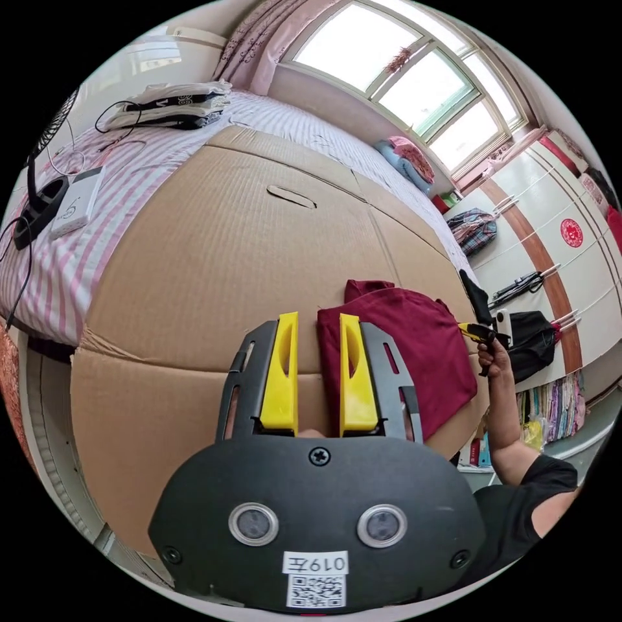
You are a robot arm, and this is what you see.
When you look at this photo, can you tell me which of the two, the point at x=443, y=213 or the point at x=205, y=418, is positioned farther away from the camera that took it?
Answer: The point at x=443, y=213
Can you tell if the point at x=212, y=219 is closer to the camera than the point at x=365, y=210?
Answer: Yes
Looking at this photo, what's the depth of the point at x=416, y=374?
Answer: Roughly 382 mm
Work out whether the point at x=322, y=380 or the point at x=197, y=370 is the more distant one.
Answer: The point at x=322, y=380
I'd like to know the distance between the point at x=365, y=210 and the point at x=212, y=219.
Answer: Roughly 580 mm
